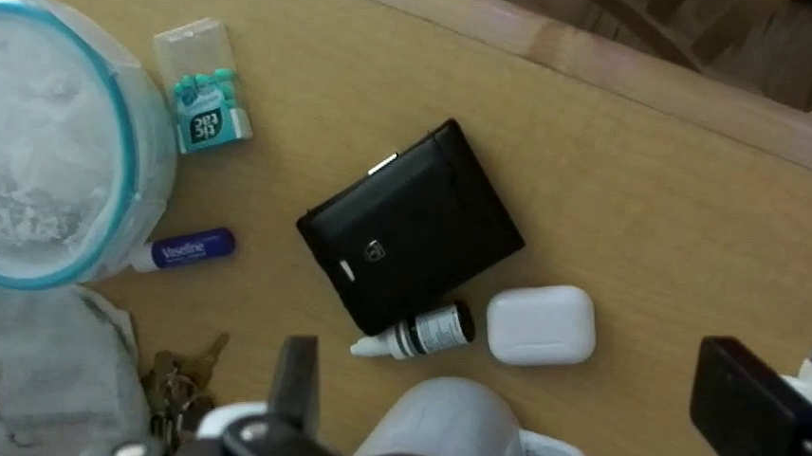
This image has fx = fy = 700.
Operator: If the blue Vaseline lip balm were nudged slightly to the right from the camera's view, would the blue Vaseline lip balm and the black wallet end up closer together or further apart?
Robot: Closer together.
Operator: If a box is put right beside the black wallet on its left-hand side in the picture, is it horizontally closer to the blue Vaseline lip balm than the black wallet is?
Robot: Yes.
